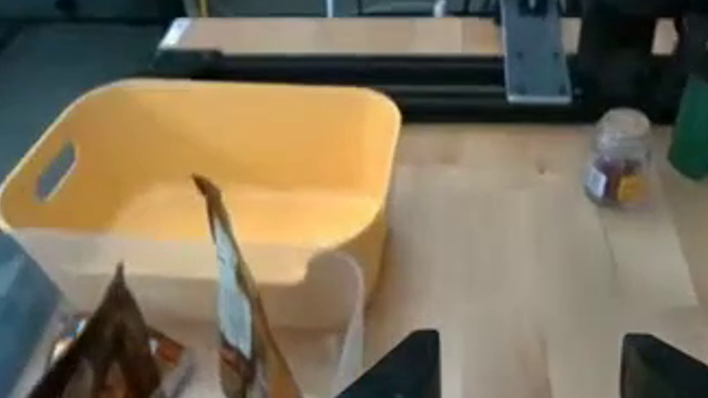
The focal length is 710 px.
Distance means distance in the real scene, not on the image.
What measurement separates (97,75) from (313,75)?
2.172m

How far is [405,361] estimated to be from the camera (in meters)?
0.091

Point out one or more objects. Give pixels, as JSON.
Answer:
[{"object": "yellow bin", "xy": [208, 171]}]

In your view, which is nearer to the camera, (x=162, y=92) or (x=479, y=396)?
(x=479, y=396)

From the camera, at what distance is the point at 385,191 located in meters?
0.387

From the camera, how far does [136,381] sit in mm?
292

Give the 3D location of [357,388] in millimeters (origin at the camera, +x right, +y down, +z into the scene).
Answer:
(1, 22, 83)

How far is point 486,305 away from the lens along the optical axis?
0.425 m

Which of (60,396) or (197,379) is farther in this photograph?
(197,379)

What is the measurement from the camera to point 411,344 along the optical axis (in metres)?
0.099

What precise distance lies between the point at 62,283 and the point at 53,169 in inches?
3.34

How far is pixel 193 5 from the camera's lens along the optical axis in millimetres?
2731

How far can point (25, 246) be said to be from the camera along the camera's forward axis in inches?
15.16

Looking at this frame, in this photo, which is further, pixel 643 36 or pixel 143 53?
pixel 143 53

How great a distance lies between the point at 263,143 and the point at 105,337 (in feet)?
0.768

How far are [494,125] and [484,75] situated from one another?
0.185ft

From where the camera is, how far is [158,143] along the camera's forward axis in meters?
0.504

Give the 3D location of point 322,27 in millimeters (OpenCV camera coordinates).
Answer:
(-28, -165, 705)
